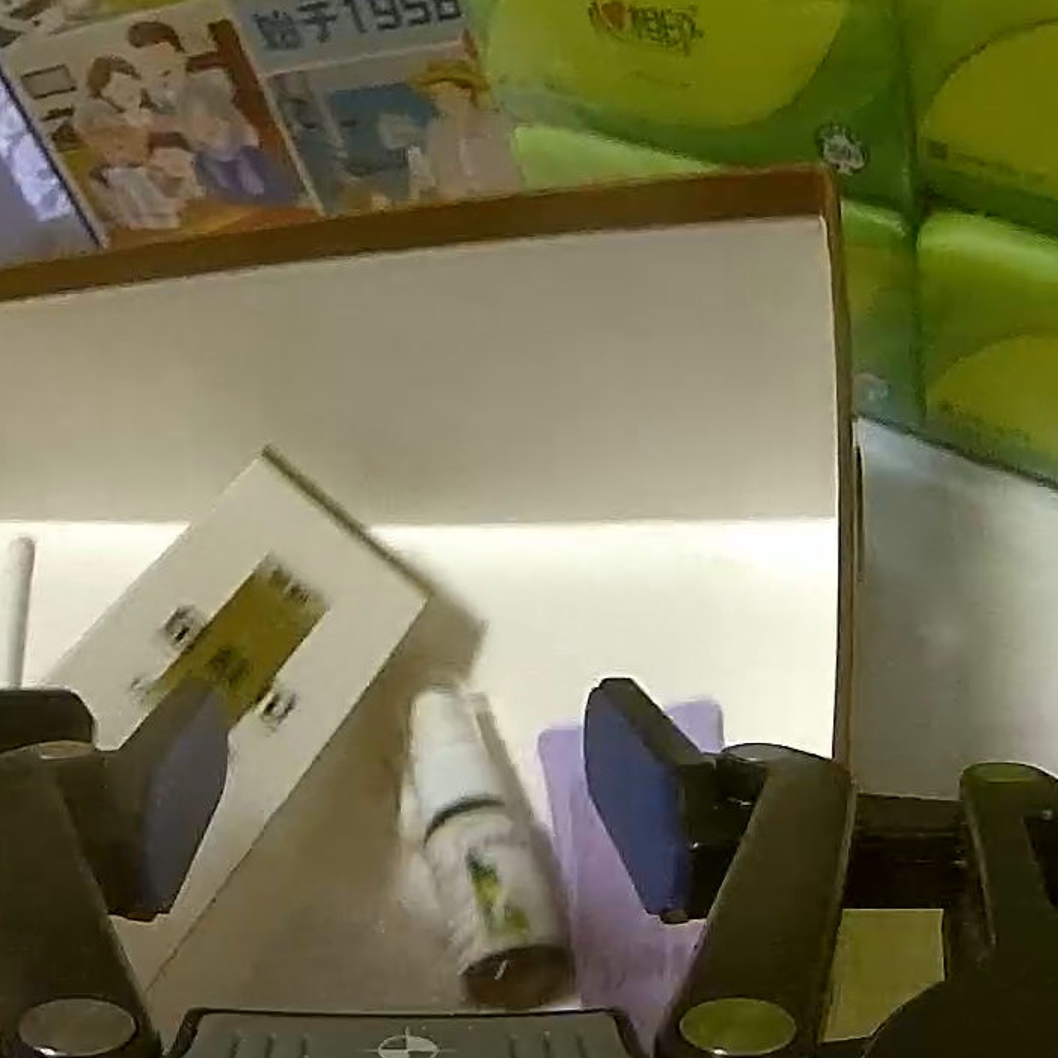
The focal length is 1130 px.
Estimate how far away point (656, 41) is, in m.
0.265
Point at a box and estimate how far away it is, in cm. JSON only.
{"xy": [259, 356], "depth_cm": 30.2}
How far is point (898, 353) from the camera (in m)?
0.285
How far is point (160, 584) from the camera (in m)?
0.259
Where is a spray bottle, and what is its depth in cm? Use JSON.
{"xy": [486, 876], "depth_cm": 24.0}
